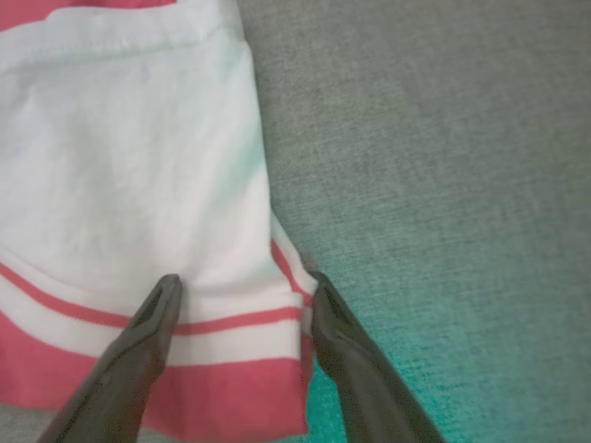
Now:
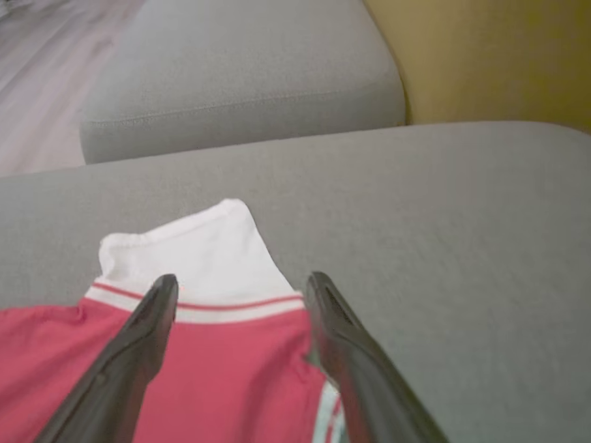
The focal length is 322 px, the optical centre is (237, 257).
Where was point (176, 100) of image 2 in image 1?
out of view
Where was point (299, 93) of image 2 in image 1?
out of view
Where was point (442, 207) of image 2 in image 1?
out of view
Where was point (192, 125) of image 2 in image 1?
out of view
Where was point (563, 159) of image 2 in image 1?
out of view
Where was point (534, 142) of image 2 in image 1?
out of view
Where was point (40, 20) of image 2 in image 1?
out of view
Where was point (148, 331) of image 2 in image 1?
on the gripper
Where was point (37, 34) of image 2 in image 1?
out of view
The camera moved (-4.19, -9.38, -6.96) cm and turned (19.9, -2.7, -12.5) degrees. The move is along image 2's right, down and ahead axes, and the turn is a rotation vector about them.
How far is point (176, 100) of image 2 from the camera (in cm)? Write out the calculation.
In image 1: out of view, so can't triangulate
Depth ≈ 51.8 cm
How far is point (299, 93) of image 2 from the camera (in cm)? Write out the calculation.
In image 1: out of view, so can't triangulate
Depth ≈ 48.5 cm
